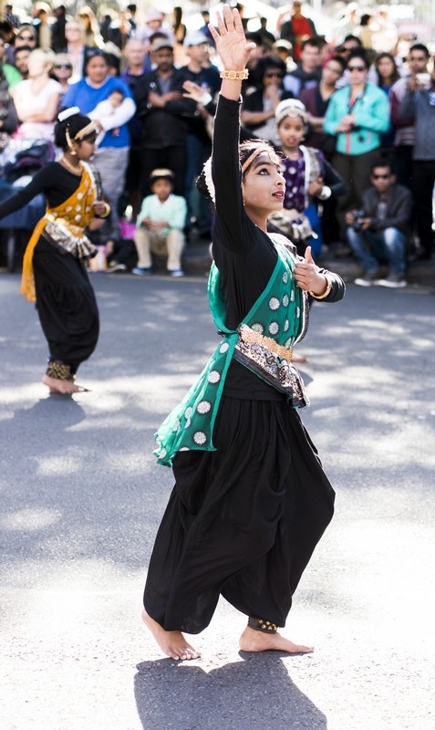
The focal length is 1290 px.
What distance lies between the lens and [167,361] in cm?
918

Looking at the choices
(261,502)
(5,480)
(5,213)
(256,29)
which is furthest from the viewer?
(256,29)

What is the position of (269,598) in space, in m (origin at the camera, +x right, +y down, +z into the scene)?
(0.17, 0.77, 4.28)

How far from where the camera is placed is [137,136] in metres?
13.8

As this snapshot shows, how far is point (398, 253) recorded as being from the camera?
12.7 meters

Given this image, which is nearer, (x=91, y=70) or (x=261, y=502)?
(x=261, y=502)

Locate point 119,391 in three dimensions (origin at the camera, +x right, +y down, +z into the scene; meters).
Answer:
(-0.63, 0.17, 8.30)

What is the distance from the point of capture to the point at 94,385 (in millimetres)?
8484

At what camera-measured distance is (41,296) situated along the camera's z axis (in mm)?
8422

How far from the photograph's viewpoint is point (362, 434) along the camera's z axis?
24.0ft

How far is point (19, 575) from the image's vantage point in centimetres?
503

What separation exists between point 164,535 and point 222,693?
586 mm

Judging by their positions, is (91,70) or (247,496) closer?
(247,496)

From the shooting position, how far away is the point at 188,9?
28922 mm

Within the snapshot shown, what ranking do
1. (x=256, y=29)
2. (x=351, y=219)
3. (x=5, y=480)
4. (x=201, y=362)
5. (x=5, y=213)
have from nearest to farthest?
1. (x=5, y=480)
2. (x=5, y=213)
3. (x=201, y=362)
4. (x=351, y=219)
5. (x=256, y=29)

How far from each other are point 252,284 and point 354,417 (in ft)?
11.9

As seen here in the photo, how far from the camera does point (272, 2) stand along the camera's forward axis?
35.2 metres

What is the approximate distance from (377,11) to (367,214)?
175 inches

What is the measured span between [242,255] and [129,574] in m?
1.57

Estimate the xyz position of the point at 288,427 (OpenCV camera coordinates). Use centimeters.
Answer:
(24, 21, 433)

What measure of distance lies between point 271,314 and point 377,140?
9191 mm

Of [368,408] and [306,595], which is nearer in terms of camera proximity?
[306,595]

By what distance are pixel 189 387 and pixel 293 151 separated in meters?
2.12
